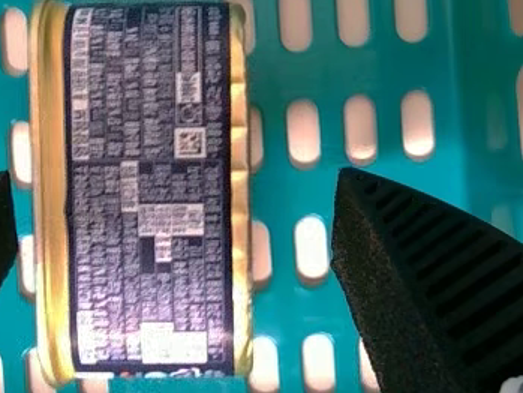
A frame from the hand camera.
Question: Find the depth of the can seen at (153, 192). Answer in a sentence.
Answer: The estimated depth of the can seen at (153, 192) from the camera is 13.7 centimetres.

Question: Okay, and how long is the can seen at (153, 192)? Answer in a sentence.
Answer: The physical length of the can seen at (153, 192) comes to roughly 8.8 centimetres.

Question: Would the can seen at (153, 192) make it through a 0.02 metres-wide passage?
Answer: no

